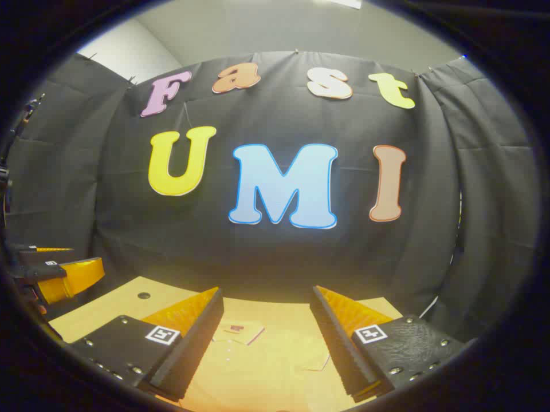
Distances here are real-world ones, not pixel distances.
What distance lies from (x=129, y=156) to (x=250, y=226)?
66.0 centimetres

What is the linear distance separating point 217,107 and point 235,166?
1.108ft

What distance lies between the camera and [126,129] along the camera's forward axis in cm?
59.6

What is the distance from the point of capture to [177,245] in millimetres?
619

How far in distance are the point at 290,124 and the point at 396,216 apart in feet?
1.86

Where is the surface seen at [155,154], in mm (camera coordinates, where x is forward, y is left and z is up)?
(631, 502, 252)

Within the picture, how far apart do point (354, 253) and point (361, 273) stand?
4.26 inches

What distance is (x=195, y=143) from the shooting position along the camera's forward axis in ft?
2.10

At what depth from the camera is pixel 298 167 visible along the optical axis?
0.60m

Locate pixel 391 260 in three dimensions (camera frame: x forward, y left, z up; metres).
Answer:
(0.599, -0.470, -0.240)

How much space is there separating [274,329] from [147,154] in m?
0.91

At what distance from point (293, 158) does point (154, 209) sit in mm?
575

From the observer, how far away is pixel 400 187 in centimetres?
59.3

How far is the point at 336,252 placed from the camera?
60.0 centimetres

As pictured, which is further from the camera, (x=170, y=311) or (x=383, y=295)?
(x=383, y=295)

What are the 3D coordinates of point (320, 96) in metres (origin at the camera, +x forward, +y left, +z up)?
(0.638, -0.199, 0.532)

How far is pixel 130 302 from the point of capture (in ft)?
1.35

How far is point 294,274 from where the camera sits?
0.61 m

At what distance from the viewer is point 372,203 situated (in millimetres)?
595

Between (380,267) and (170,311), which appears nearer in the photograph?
(170,311)

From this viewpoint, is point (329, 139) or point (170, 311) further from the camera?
point (329, 139)
